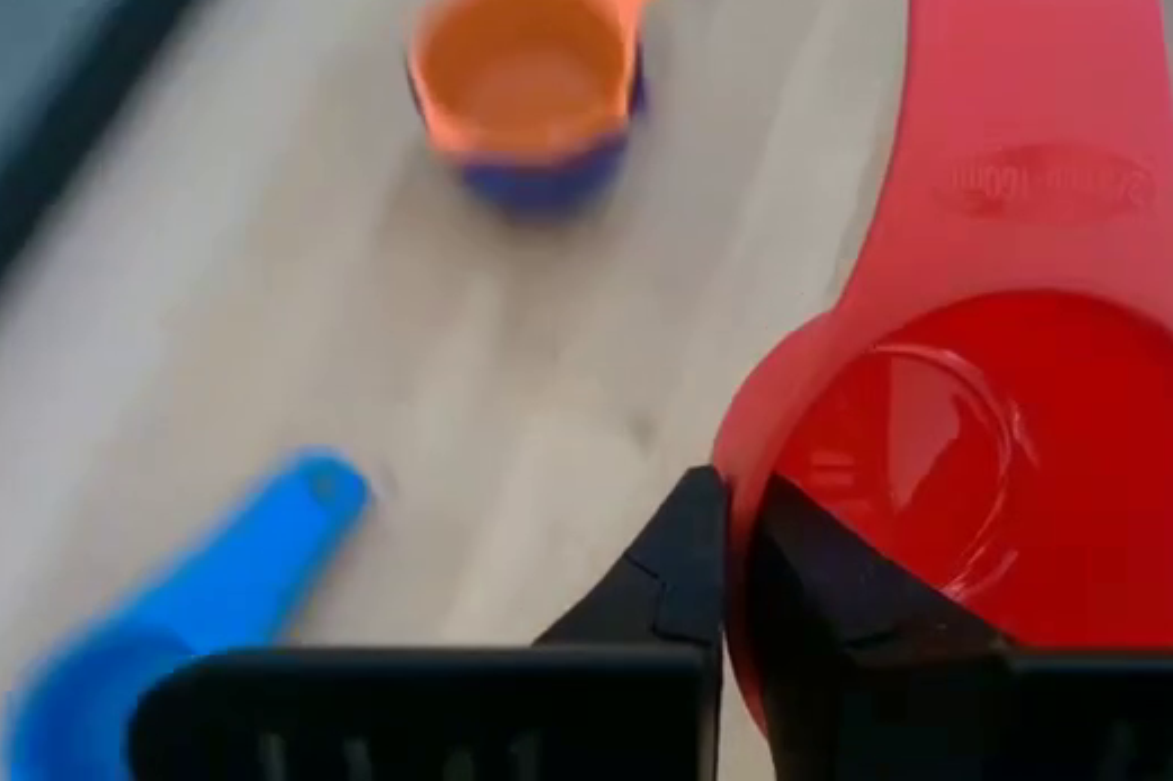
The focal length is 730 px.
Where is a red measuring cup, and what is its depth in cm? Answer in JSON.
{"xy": [1007, 413], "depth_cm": 12.4}
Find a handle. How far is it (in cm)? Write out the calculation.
Pixel: (221, 602)
Edges: (222, 527), (294, 605)
Size in pixels = √((294 - 222)² + (605 - 527)²) = 106 px
Actual size ≈ 3.8 cm
Depth = focal length · actual size / size in pixels = 730 · 3.8 / 106 = 26.2 cm
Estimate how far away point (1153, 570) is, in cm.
11.1
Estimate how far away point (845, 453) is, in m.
0.122
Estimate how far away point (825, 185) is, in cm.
33.1
